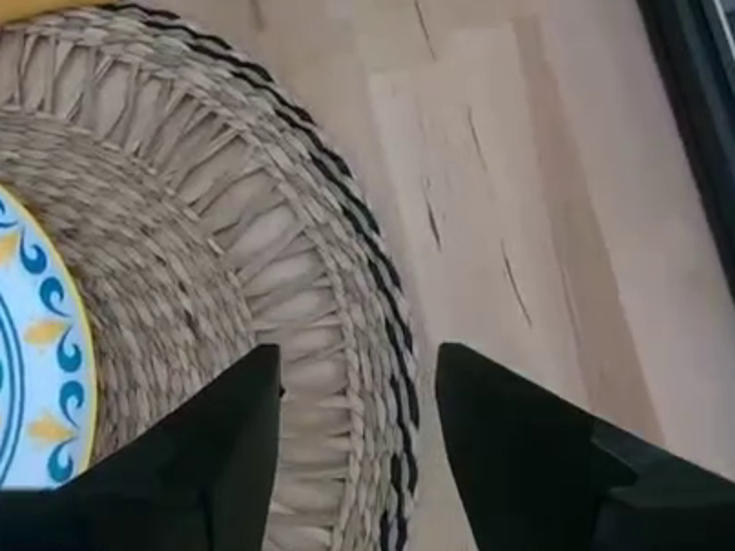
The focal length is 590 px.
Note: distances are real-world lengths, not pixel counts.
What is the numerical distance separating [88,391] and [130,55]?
14.1 cm

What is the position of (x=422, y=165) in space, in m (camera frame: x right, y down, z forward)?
(0.023, -0.048, 0.263)

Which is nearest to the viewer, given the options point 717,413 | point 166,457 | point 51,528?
point 51,528

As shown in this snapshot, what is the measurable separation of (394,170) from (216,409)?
19.8 cm

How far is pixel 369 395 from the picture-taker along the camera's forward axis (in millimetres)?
243

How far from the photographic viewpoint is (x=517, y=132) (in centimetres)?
27.4

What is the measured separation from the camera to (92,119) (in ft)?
0.777

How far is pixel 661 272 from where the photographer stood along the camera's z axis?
27.8cm

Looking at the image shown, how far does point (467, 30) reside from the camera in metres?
0.276

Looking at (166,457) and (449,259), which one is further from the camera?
(449,259)

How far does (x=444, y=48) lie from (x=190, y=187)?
13.1cm

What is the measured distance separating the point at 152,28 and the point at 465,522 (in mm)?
245

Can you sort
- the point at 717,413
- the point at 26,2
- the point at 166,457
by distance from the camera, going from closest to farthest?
1. the point at 166,457
2. the point at 26,2
3. the point at 717,413

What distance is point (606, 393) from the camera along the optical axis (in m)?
0.265

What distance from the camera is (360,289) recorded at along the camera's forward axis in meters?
0.248

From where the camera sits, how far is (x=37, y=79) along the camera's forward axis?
9.25 inches

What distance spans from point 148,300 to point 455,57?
0.569 ft

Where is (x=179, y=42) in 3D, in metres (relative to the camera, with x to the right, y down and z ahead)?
(-0.082, -0.101, 0.247)

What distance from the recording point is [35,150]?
23.0cm

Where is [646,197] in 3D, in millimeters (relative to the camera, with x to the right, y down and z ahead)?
(125, -35, 281)

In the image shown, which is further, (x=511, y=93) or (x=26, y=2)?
(x=511, y=93)

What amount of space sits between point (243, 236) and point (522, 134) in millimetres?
134

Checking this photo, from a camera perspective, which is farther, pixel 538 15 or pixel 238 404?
pixel 538 15
